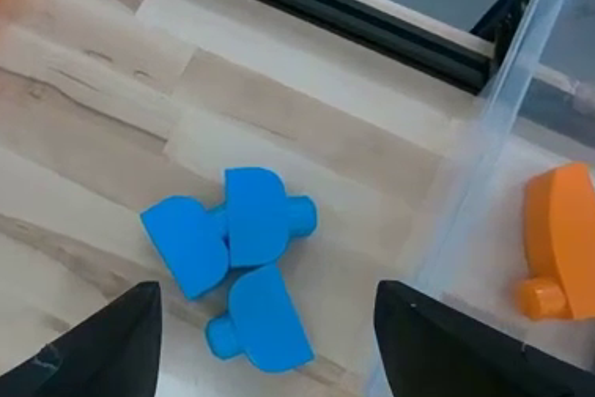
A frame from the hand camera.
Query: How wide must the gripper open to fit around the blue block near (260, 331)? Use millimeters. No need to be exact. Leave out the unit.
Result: 58
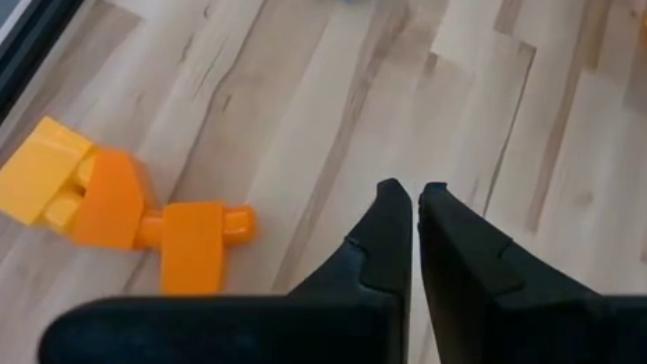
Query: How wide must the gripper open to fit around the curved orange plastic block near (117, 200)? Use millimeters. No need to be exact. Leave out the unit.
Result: 41
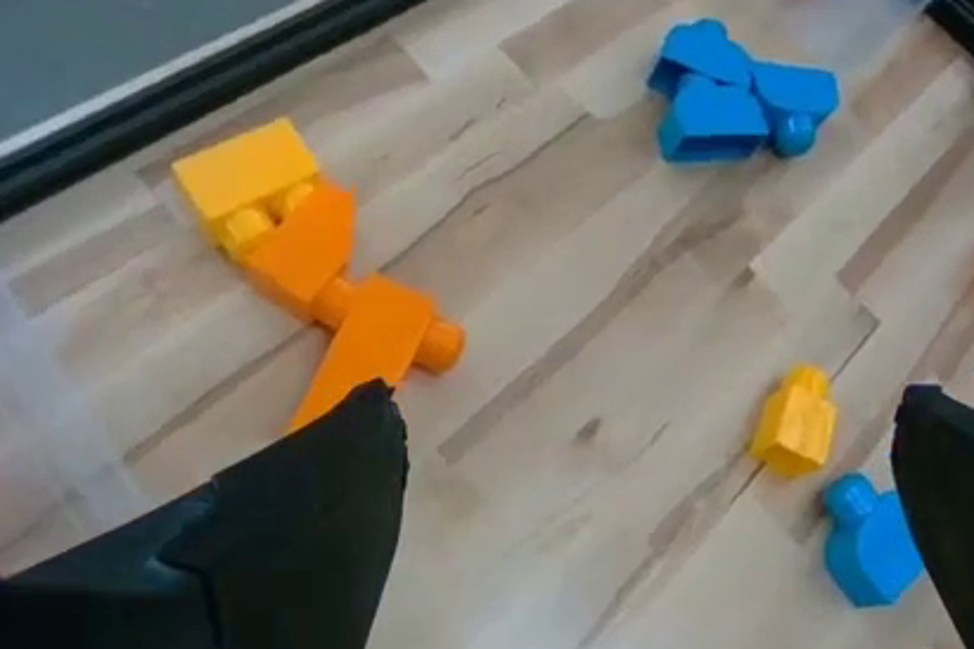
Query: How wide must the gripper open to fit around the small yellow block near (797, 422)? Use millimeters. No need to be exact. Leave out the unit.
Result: 38
